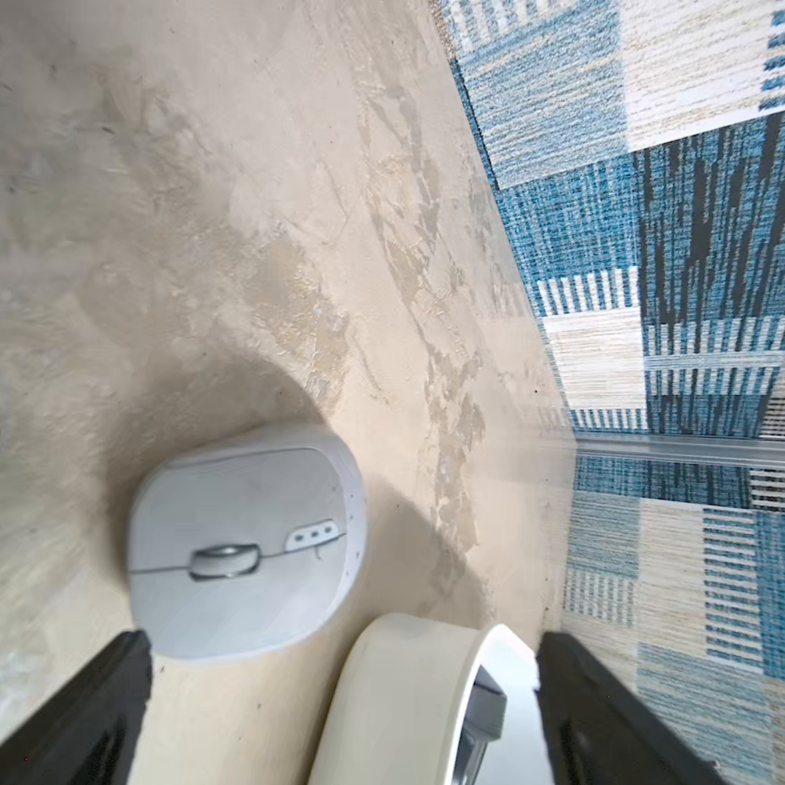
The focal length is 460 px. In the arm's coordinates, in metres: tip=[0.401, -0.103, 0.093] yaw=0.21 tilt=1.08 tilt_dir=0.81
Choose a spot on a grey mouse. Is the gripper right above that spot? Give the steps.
Grey mouse: at (245, 545)
Going straight down, the gripper lands at: (212, 609)
Offset right in the picture ≈ 0.009 m
Offset up in the picture ≈ 0.013 m
Picture right, in the arm's axes = (cos(yaw), sin(yaw)) = (cos(0.21), sin(0.21)) = (0.978, 0.208)
Picture up, in the arm's axes = (-sin(yaw), cos(yaw)) = (-0.208, 0.978)
Move = offset right × picture right + offset up × picture up = 0.009 × (0.978, 0.208) + 0.013 × (-0.208, 0.978) = (0.006, 0.015) m
Goal = tip + move = (0.401, -0.103) + (0.006, 0.015) = (0.407, -0.088) m
Distance to move = √(0.006² + 0.015²) = 0.016 m
Lined up (within 0.02 m)? 0.016 < 0.02, so yes
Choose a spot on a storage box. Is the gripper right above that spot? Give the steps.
Storage box: at (395, 705)
Going straight down, the gripper lands at: (212, 609)
Offset right in the picture ≈ 0.087 m
Offset up in the picture ≈ -0.062 m
Picture right, in the arm's axes = (cos(yaw), sin(yaw)) = (cos(0.21), sin(0.21)) = (0.978, 0.208)
Picture up, in the arm's axes = (-sin(yaw), cos(yaw)) = (-0.208, 0.978)
Move = offset right × picture right + offset up × picture up = 0.087 × (0.978, 0.208) + (-0.062) × (-0.208, 0.978) = (0.098, -0.043) m
Goal = tip + move = (0.401, -0.103) + (0.098, -0.043) = (0.499, -0.146) m
Distance to move = √(0.098² + (-0.043)²) = 0.107 m
Lined up (within 0.02 m)? 0.107 ≥ 0.02, so no
